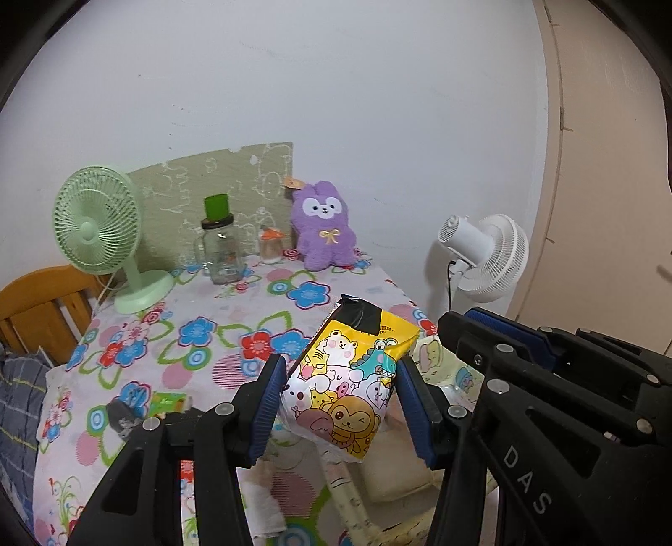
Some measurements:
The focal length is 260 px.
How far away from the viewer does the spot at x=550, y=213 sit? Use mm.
~802 mm

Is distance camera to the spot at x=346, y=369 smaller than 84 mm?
Nope

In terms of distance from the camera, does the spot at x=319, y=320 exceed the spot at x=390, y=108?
Nope

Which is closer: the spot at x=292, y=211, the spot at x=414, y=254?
The spot at x=292, y=211

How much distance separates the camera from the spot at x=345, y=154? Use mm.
~599 mm

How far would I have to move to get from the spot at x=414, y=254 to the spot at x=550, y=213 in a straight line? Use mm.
~698 mm

